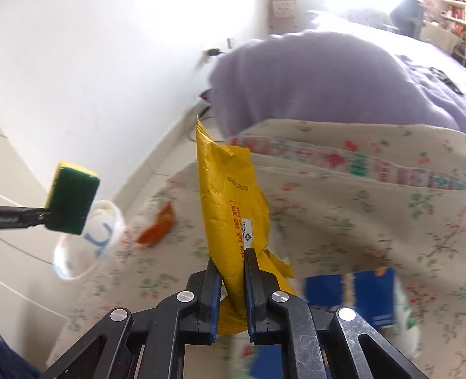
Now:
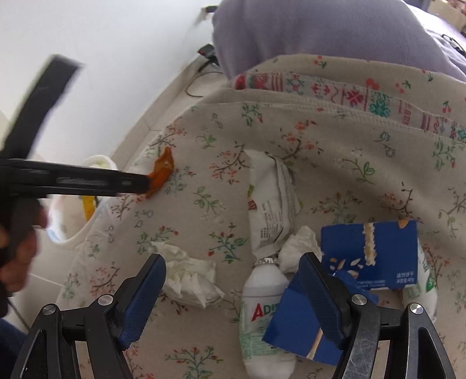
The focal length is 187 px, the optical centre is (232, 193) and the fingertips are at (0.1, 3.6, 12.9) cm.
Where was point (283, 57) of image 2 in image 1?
[271, 122]
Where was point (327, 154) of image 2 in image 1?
[311, 212]
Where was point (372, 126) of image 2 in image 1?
[351, 186]
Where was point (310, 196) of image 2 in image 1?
[297, 248]
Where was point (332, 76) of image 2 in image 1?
[315, 140]
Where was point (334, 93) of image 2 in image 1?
[316, 157]
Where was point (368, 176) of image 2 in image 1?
[348, 231]
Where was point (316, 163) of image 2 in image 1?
[302, 220]
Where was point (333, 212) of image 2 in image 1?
[318, 262]
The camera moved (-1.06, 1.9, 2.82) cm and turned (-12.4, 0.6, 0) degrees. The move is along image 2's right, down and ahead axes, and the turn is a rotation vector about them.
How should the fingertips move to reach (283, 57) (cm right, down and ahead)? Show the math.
Same point in image 1: (271, 122)
Lens distortion: too large to triangulate
Depth ~ 15.4 cm
Right of the camera ~ 5.4 cm
Down from the camera ~ -14.4 cm
Offset = (right, down, depth) - fingertips = (5.4, -14.4, 15.4) - (0.1, 3.6, 12.9) = (5.3, -18.0, 2.5) cm
Between the fingers? no
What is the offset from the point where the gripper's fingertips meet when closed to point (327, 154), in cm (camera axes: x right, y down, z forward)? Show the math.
Same point in image 1: (311, 212)
Lens distortion: too large to triangulate
Depth ~ 16.9 cm
Right of the camera ~ 9.7 cm
Down from the camera ~ -4.0 cm
Offset = (right, down, depth) - fingertips = (9.7, -4.0, 16.9) - (0.1, 3.6, 12.9) = (9.6, -7.6, 4.0) cm
Between the fingers? no
